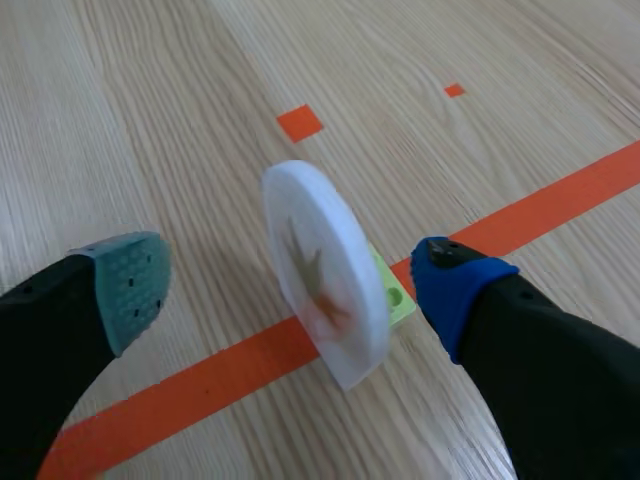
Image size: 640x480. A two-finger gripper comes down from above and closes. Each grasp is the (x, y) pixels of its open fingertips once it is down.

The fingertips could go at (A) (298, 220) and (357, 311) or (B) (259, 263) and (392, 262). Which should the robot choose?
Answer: B

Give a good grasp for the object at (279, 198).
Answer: [[277, 292], [372, 237]]

